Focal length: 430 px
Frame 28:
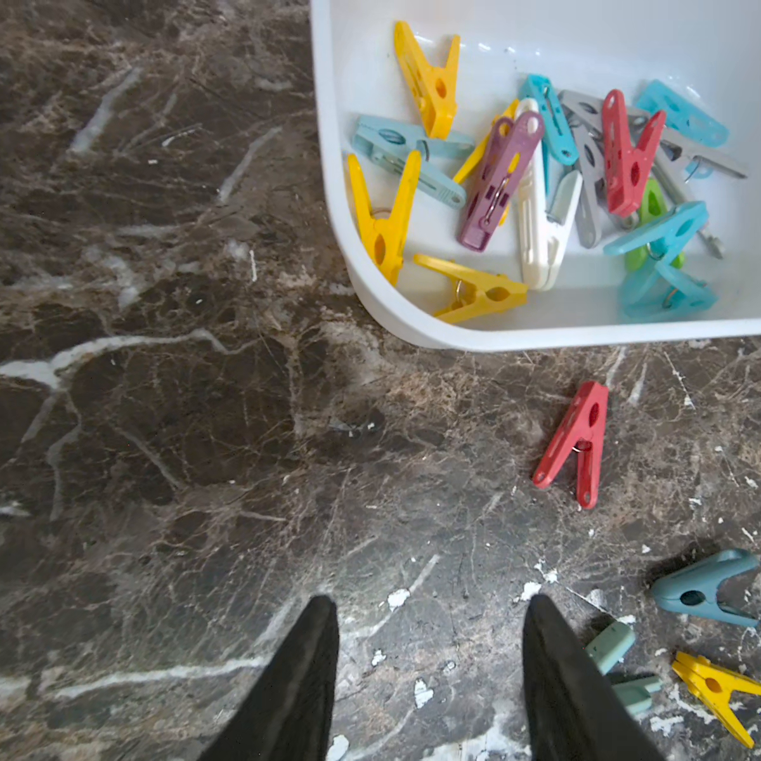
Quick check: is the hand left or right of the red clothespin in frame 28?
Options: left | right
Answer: left
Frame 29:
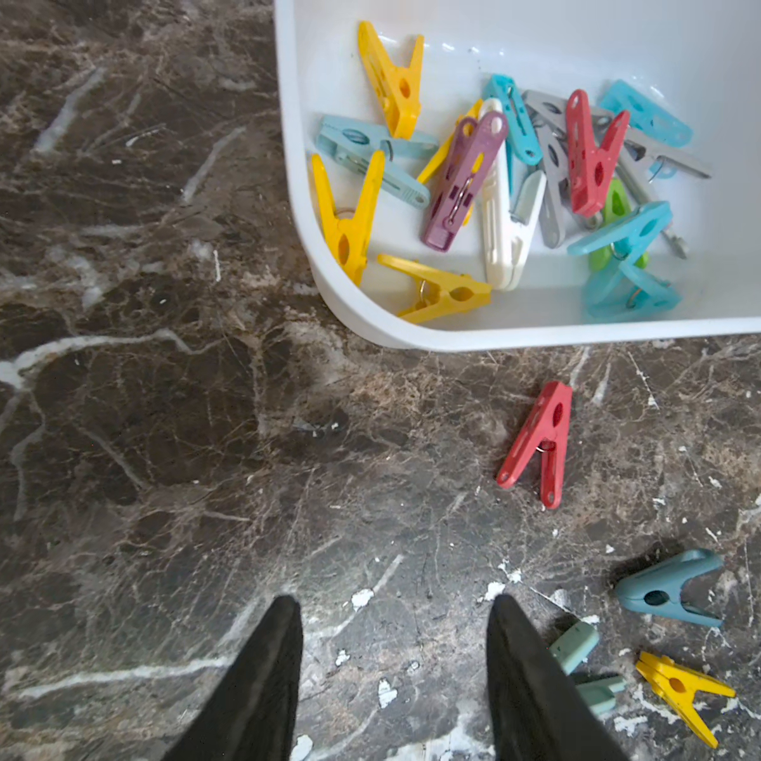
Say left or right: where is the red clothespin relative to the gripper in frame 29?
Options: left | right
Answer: right
